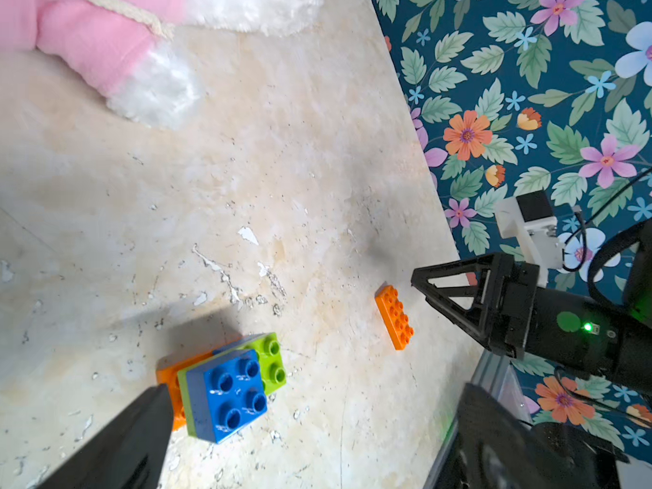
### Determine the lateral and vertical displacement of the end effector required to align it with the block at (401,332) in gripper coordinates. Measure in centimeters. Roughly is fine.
10 cm to the right; 20 cm down

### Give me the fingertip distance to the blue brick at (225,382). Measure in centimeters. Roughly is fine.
about 8 cm

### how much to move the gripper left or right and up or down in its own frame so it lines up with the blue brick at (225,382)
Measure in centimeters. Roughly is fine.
5 cm to the left; 5 cm down

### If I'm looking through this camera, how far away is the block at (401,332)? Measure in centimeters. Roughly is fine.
about 38 cm

